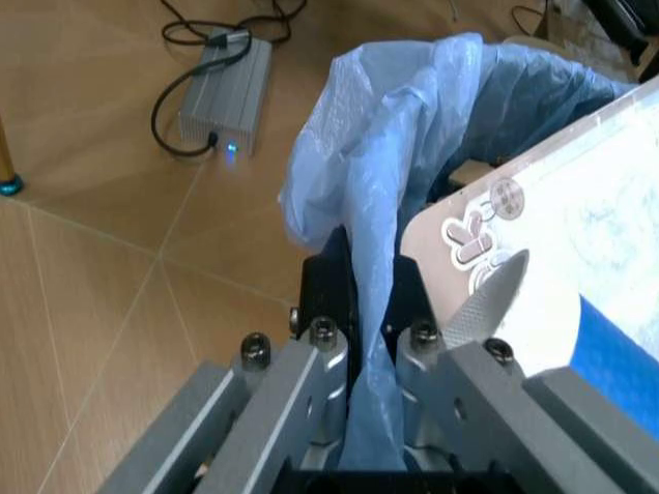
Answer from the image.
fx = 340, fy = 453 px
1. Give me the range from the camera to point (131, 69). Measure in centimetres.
Somewhere near 67.9 cm.
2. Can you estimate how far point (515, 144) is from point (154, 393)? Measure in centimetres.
Straight line: 43.9 cm.
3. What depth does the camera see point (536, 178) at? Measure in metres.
That's 0.132 m.
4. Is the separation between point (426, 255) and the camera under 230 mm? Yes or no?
yes
